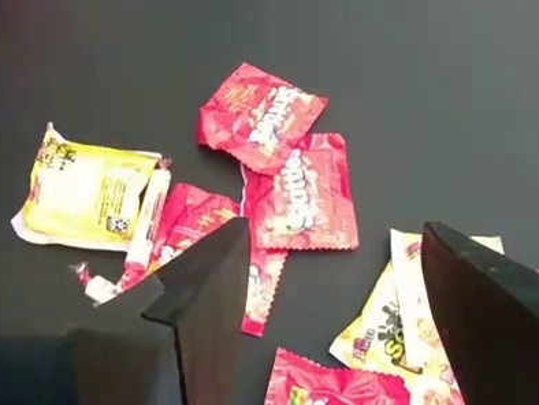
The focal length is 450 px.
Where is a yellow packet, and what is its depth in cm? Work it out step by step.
Location: (88, 178)
Edges: (30, 176), (139, 213)
Span in the image = sqrt((139 - 30)^2 + (213 - 176)^2) = 115 px
Actual span ≈ 7.0 cm
Depth = focal length * actual span / span in the image = 450 * 7.0 / 115 = 27.4 cm
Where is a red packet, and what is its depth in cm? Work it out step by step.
Location: (259, 115)
Edges: (214, 95), (299, 139)
Span in the image = sqrt((299 - 214)^2 + (139 - 95)^2) = 96 px
Actual span ≈ 6.9 cm
Depth = focal length * actual span / span in the image = 450 * 6.9 / 96 = 32.3 cm
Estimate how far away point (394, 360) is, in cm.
23.7
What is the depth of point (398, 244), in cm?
27.0
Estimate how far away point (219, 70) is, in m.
0.332
